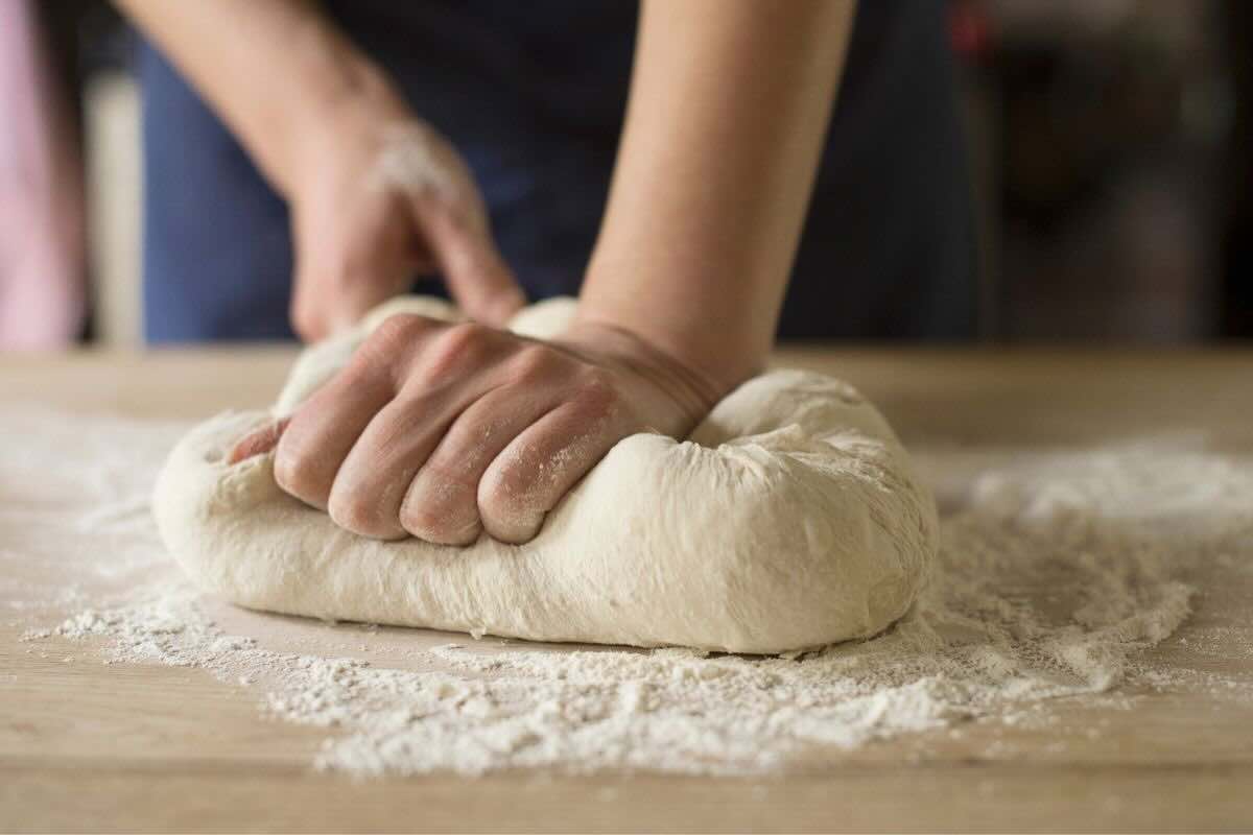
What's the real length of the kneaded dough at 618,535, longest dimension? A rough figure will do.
The object referred to as the kneaded dough at 618,535 is roughly 10 in long.
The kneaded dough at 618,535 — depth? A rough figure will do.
The kneaded dough at 618,535 is at a depth of 25 in.
